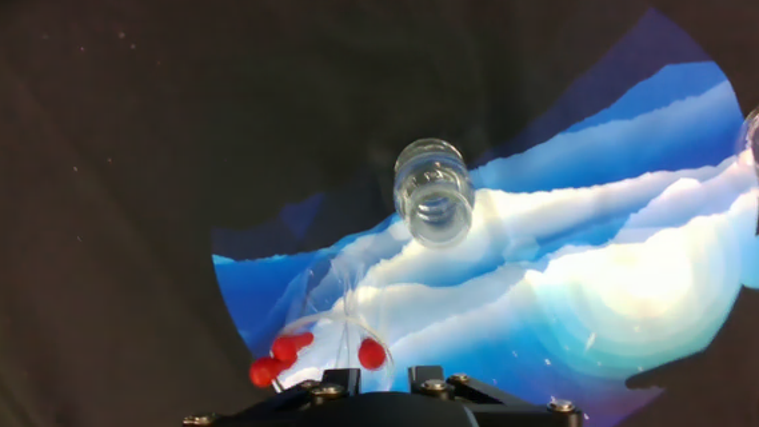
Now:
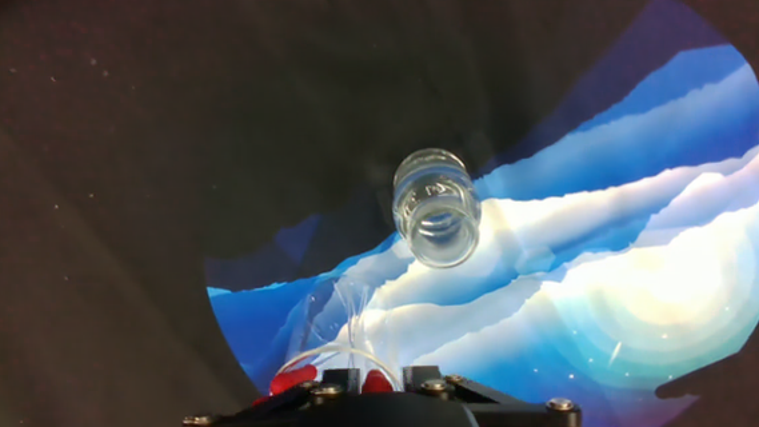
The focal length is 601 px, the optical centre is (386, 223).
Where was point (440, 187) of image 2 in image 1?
[439, 174]
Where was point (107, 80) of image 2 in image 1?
[134, 54]
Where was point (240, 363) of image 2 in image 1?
[238, 330]
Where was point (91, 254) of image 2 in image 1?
[105, 216]
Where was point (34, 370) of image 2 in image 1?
[41, 324]
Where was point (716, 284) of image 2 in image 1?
[687, 283]
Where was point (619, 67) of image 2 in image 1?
[610, 75]
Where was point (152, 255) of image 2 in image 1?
[163, 221]
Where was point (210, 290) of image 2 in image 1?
[215, 258]
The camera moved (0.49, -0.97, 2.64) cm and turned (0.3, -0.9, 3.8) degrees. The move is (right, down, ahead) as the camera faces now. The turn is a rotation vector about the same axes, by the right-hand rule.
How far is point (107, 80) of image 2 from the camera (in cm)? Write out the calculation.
In image 1: (134, 54)
Lens distortion: small
Without the rotation = (134, 54) rotated by (-0.3, 0.9, -3.8) degrees = (135, 75)
Parallax in x = 135 - 107 = 28 px
Pixels from centre = 135 - 386 = -251 px
Depth = (focal length * move right - pixels from centre * move ahead) / parallax = (601 * 0.49 - (-251) * 2.64) / 28 = (294.49 - (-662.64)) / 28 = 957.13 / 28 = 34.2 cm
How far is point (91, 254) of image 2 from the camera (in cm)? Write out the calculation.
In image 1: (105, 216)
Lens distortion: small
Without the rotation = (105, 216) rotated by (-0.3, 0.9, -3.8) degrees = (117, 237)
Parallax in x = 117 - 91 = 26 px
Pixels from centre = 117 - 386 = -269 px
Depth = (focal length * move right - pixels from centre * move ahead) / parallax = (601 * 0.49 - (-269) * 2.64) / 26 = (294.49 - (-710.16)) / 26 = 1004.65 / 26 = 38.6 cm
